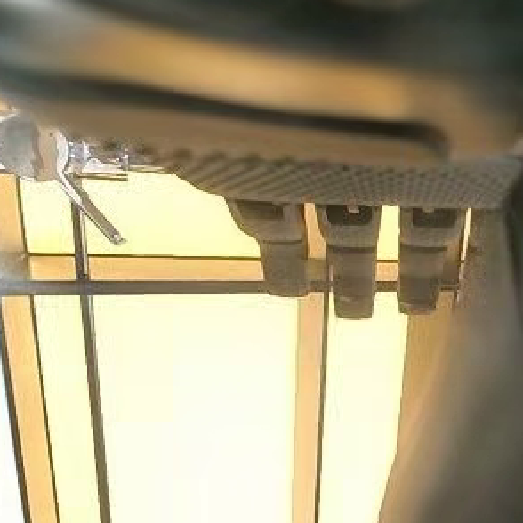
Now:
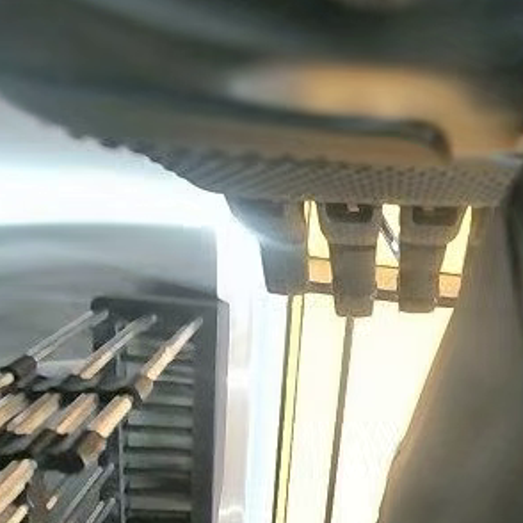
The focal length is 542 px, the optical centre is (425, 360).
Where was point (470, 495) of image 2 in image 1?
on the gripper
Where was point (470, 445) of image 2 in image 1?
on the gripper
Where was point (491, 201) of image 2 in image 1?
on the gripper
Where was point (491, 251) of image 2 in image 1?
on the gripper
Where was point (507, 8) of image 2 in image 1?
on the gripper
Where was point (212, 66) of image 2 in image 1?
on the gripper
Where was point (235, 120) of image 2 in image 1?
on the gripper
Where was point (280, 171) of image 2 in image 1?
on the gripper
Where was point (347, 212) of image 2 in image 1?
on the gripper
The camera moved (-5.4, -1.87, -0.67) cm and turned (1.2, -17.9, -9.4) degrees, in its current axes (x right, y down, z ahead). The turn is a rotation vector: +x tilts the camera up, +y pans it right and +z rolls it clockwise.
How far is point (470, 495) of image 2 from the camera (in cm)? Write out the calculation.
Same point in image 1: it moves with the camera, so can't triangulate
Depth ≈ 6.4 cm
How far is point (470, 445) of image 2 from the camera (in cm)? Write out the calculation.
Same point in image 1: it moves with the camera, so can't triangulate
Depth ≈ 6.2 cm
